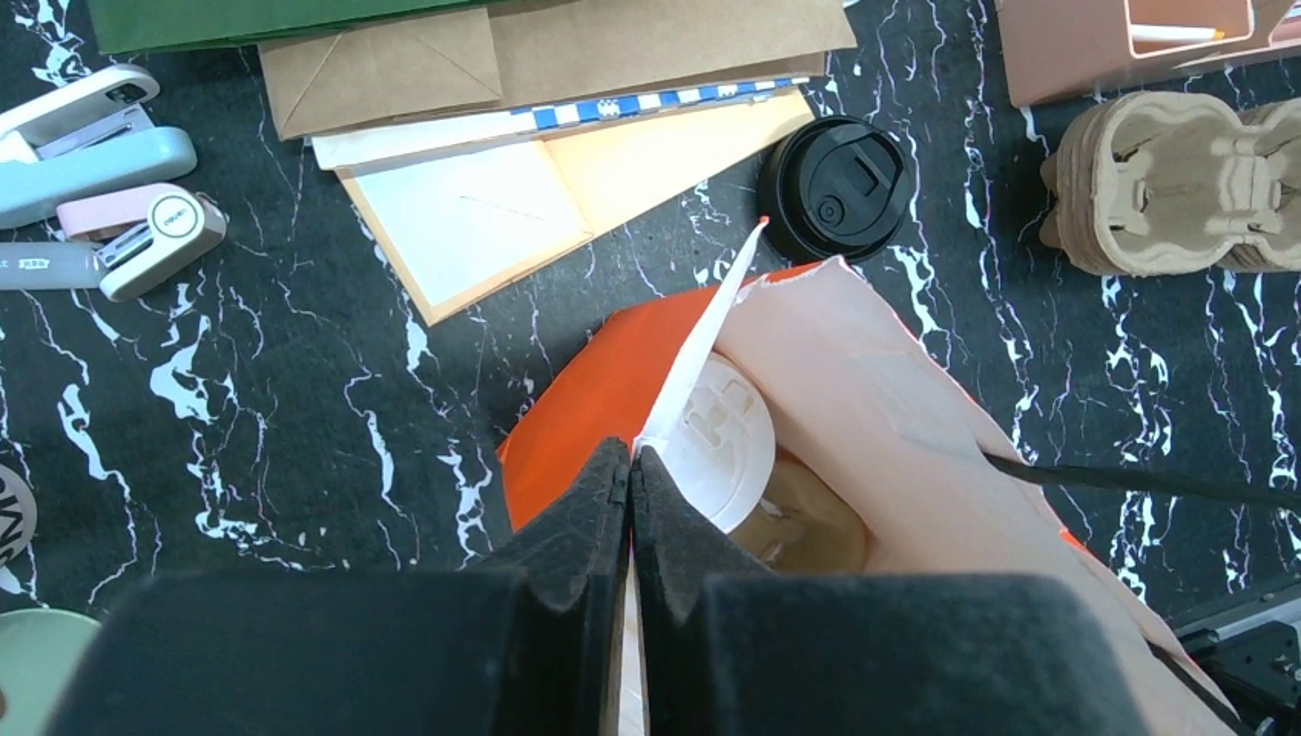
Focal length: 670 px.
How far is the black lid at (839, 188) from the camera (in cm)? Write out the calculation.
Physical size ~ 9.0 cm
Edges: (757, 193), (911, 185)
Size in the image = sqrt((911 - 757)**2 + (193 - 185)**2) = 154 px
Distance from the camera = focal length * physical size / size in the image = 670 * 9.0 / 154 = 39.2 cm
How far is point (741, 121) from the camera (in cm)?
40.3
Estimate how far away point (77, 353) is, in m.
0.34
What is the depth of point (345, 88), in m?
0.33
